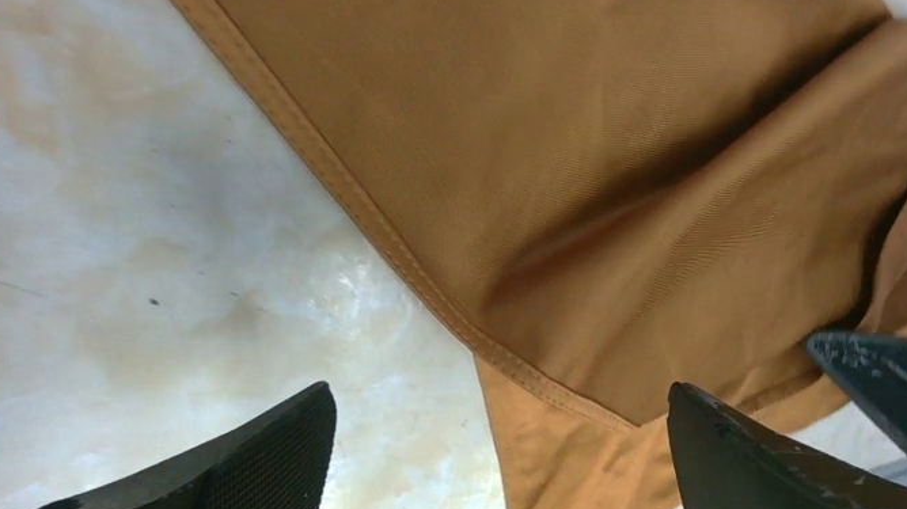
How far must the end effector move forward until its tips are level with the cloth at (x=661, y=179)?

I'd say 10.2 centimeters.

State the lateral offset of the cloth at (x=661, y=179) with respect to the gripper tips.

It comes to 6.0 centimeters to the right.

